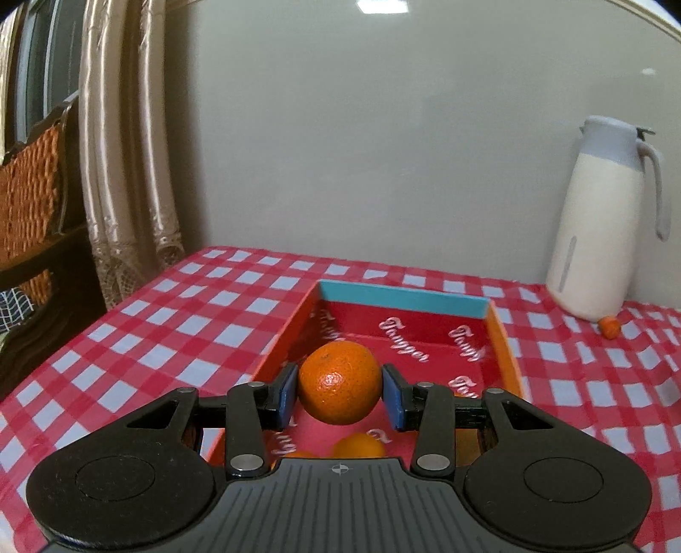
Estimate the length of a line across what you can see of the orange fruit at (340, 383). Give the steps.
True size ≈ 3.8 cm
Edges: (340, 340), (340, 424)
Size in pixels = 424 - 340 = 84 px
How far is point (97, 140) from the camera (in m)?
0.41
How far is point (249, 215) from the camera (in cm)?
57.2
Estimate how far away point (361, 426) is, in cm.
22.2
